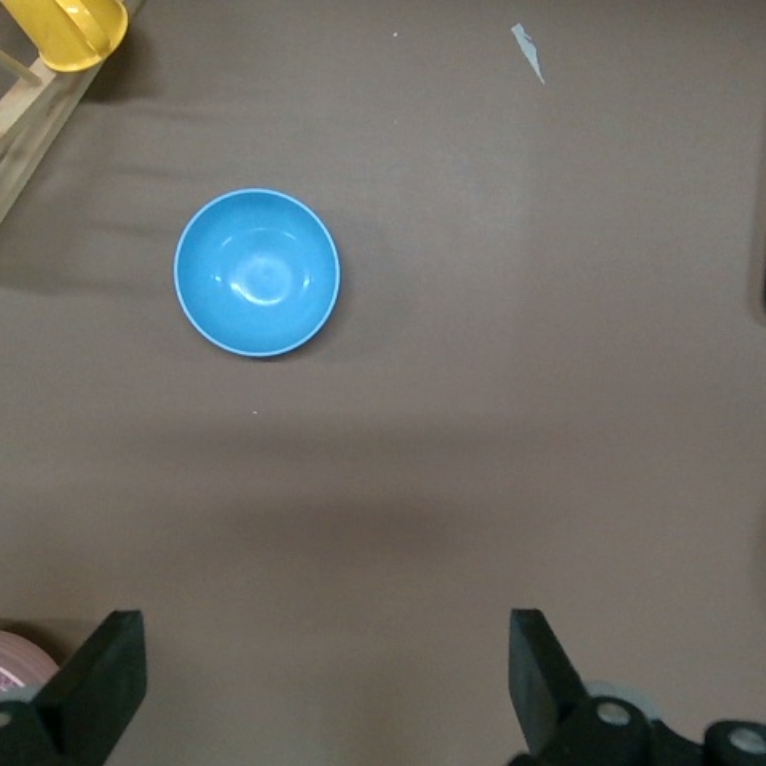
Q: what in-plane offset gets the end effector aligned with the blue bowl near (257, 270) in the wrist cam view
No need to be exact.
A: Left 86 millimetres, up 133 millimetres.
Q: Along the approach axis, how far is the blue bowl ahead of the jaws? No need to be exact.
A: 387 millimetres.
